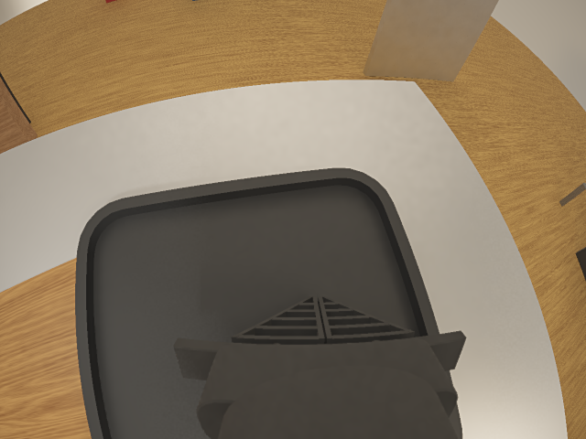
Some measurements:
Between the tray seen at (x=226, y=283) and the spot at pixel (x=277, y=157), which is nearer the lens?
tray seen at (x=226, y=283)
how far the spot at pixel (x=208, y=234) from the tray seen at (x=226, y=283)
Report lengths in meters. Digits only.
0.030
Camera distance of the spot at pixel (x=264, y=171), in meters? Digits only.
0.186
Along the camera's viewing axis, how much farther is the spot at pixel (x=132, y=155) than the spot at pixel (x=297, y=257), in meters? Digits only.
0.024
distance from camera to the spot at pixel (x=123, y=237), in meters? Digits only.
0.149
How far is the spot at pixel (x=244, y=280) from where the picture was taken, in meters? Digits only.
0.147
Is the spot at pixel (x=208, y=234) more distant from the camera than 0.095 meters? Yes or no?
Yes.
